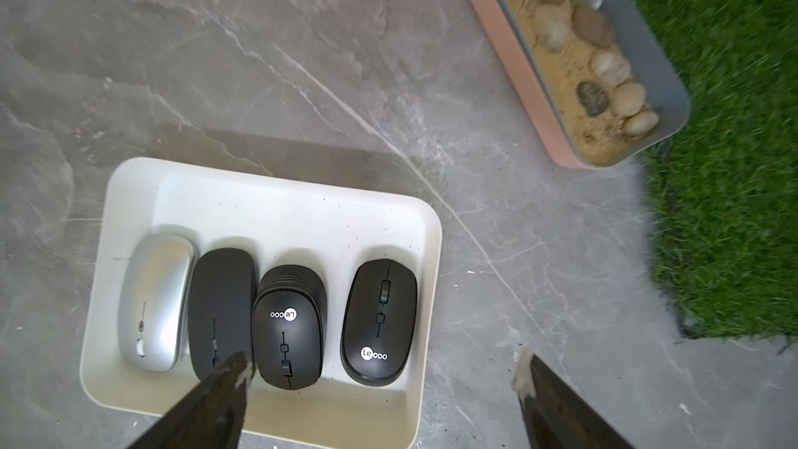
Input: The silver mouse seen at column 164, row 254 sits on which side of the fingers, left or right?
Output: Compared with the jaws, the silver mouse seen at column 164, row 254 is off to the left.
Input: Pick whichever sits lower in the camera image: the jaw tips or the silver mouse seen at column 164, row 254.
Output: In the camera image, the jaw tips appear lower than the silver mouse seen at column 164, row 254.
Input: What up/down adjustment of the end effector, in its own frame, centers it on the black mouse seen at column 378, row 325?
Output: The up/down move of the end effector in its own frame that lines it up with the black mouse seen at column 378, row 325 is 10.7 centimeters down.
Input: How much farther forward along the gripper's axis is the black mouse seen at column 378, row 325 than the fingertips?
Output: Projected onto the approach axis, the distance from the fingertips to the black mouse seen at column 378, row 325 comes to 10.9 centimeters.
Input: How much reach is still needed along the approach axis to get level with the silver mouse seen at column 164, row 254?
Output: To be level with the silver mouse seen at column 164, row 254, the gripper must still advance 14.9 centimeters.
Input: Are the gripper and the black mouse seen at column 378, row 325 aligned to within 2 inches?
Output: no
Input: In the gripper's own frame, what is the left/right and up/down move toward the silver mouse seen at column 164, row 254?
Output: The sideways and vertical offset from the gripper's axis to the silver mouse seen at column 164, row 254 is 18.3 centimeters to the left and 7.3 centimeters down.
